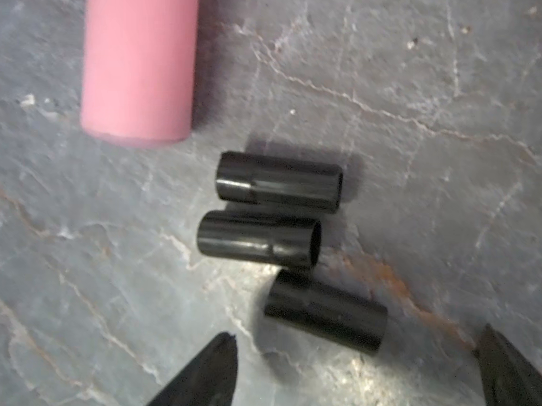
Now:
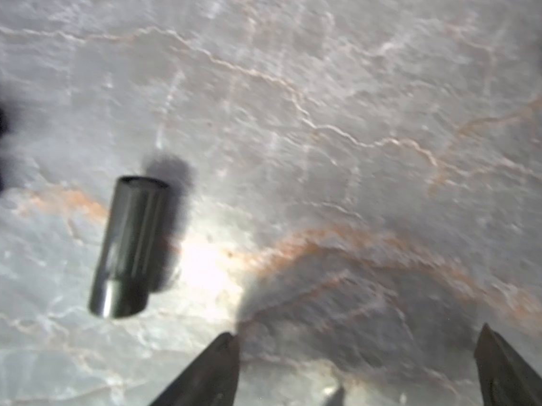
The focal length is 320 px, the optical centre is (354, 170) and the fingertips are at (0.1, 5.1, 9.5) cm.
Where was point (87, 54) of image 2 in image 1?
[433, 146]
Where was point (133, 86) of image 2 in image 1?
[468, 185]
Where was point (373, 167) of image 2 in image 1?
out of view
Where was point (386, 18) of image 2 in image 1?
out of view
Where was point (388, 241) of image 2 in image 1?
out of view
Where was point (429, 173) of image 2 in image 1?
out of view
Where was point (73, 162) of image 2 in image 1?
[391, 238]
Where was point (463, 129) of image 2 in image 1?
out of view
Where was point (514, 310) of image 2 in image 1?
out of view
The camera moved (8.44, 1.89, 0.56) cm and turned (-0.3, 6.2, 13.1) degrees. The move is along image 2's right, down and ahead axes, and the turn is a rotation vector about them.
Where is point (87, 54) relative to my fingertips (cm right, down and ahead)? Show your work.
In image 1: (433, 146)
Lens distortion: small
With the camera's turn undone = (433, 146) rotated by (0.3, -6.2, -13.1) degrees = (390, 132)
Parallax in x = 390 - 87 = 303 px
Pixels from centre = 390 - 354 = 36 px
Depth = (focal length * move right - pixels from centre * move ahead) / parallax = (320 * 8.44 - 36 * 0.56) / 303 = (2700.8 - 20.16) / 303 = 2680.64 / 303 = 8.8 cm
Right of the camera ≈ -7.4 cm
Down from the camera ≈ -3.0 cm
From the fingertips = (right, down, depth) - fingertips = (-7.4, -3.0, 8.8) - (0.1, 5.1, 9.5) = (-7.5, -8.1, -0.7) cm
Would the fingertips close on that exact spot? no
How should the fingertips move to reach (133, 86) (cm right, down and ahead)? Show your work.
In image 1: (468, 185)
Lens distortion: small
With the camera's turn undone = (468, 185) rotated by (0.3, -6.2, -13.1) degrees = (431, 161)
Parallax in x = 431 - 133 = 298 px
Pixels from centre = 431 - 354 = 77 px
Depth = (focal length * move right - pixels from centre * move ahead) / parallax = (320 * 8.44 - 77 * 0.56) / 298 = (2700.8 - 43.12) / 298 = 2657.68 / 298 = 8.9 cm
Right of the camera = (x - centre x) * depth / focal length = (133 - 354) * 8.9 / 320 = -6.1 cm
Down from the camera = (y - centre y) * depth / focal length = (86 - 170) * 8.9 / 320 = -2.3 cm
From the fingertips = (right, down, depth) - fingertips = (-6.1, -2.3, 8.9) - (0.1, 5.1, 9.5) = (-6.2, -7.4, -0.6) cm
Would the fingertips close on that exact spot? no
